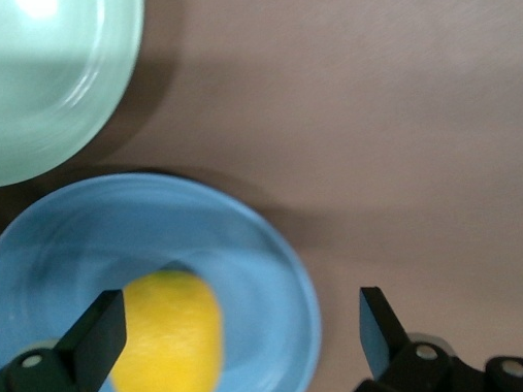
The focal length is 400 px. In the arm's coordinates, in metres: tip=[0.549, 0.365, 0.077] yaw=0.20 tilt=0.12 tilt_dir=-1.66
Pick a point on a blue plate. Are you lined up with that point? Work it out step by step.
Blue plate: at (247, 239)
Spot straight below the gripper: (253, 226)
Gap right in the picture: about -0.004 m
Gap up in the picture: about -0.009 m
Picture right, in the arm's axes = (cos(yaw), sin(yaw)) = (cos(0.20), sin(0.20)) = (0.980, 0.199)
Picture up, in the arm's axes = (-sin(yaw), cos(yaw)) = (-0.199, 0.980)
Move = gap right * picture right + gap up * picture up = -0.004 * (0.980, 0.199) + (-0.009) * (-0.199, 0.980) = (-0.002, -0.010) m
Target = tip + move = (0.549, 0.365) + (-0.002, -0.010) = (0.547, 0.355) m
Distance to move = sqrt((-0.002)^2 + (-0.010)^2) = 0.010 m
Lined up (within 0.02 m)? 0.010 < 0.02, so yes
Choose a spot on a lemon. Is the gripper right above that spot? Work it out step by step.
Lemon: at (169, 332)
Spot straight below the gripper: (253, 226)
Gap right in the picture: about -0.041 m
Gap up in the picture: about -0.041 m
Picture right, in the arm's axes = (cos(yaw), sin(yaw)) = (cos(0.20), sin(0.20)) = (0.980, 0.199)
Picture up, in the arm's axes = (-sin(yaw), cos(yaw)) = (-0.199, 0.980)
Move = gap right * picture right + gap up * picture up = -0.041 * (0.980, 0.199) + (-0.041) * (-0.199, 0.980) = (-0.032, -0.048) m
Target = tip + move = (0.549, 0.365) + (-0.032, -0.048) = (0.517, 0.317) m
Distance to move = sqrt((-0.032)^2 + (-0.048)^2) = 0.058 m
Lined up (within 0.02 m)? 0.058 >= 0.02, so no
